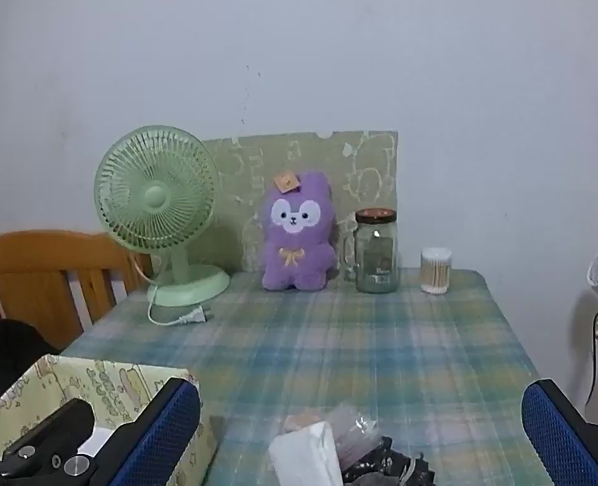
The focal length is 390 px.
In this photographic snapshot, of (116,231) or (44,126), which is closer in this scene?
(116,231)

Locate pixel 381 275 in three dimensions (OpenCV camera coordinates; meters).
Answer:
(0.144, 0.057, 0.666)

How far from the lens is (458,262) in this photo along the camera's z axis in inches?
29.60

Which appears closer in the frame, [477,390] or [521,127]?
[477,390]

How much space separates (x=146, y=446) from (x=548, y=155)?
0.82 metres

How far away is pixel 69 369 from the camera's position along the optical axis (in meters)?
0.35

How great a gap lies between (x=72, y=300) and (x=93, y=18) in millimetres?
737

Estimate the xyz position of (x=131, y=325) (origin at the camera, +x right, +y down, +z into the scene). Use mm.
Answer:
(-297, 138, 624)

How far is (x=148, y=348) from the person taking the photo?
0.55 m

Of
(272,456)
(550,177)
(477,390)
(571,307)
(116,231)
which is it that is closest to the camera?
(272,456)

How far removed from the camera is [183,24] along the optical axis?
707mm

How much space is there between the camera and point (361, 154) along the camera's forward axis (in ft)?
2.39

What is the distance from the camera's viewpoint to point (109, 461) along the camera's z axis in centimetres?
6.9

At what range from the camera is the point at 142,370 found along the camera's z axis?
334mm

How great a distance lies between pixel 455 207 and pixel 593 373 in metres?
0.49

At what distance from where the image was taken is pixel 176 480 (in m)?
0.26

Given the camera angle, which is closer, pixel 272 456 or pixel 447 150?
pixel 272 456

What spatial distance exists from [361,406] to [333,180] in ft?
1.54

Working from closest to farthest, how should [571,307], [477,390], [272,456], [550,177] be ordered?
[272,456]
[477,390]
[550,177]
[571,307]

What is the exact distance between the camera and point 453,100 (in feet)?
2.18

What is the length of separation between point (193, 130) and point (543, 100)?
0.72 metres

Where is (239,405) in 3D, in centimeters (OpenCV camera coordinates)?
(-7.3, 18.4, 41.6)

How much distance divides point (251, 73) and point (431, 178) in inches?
16.35
